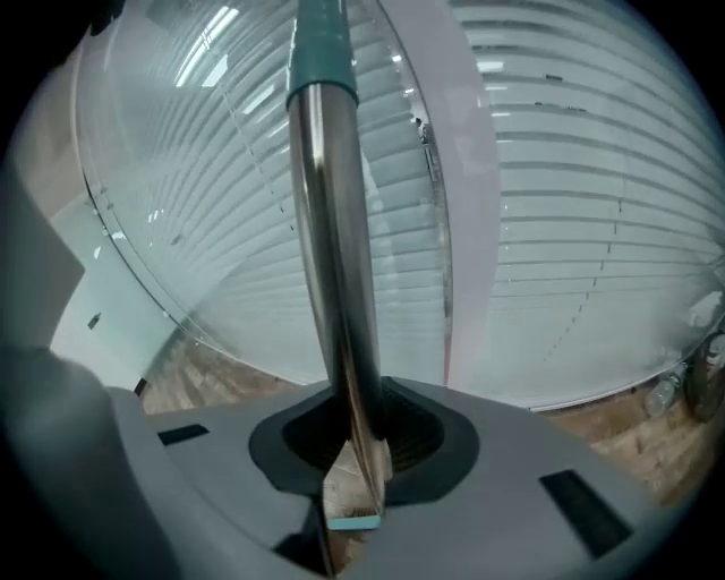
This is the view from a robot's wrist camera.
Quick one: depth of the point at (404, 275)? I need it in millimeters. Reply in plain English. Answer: Its depth is about 179 mm.
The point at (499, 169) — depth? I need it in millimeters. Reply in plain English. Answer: 83 mm from the camera.
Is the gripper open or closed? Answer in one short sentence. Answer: The gripper looks closed around a metal rod.
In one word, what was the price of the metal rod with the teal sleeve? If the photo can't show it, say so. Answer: Unknown
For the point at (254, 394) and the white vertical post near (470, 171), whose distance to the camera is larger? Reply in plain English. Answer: That would be the point at (254, 394).
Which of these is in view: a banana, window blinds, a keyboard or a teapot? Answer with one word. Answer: Blinds
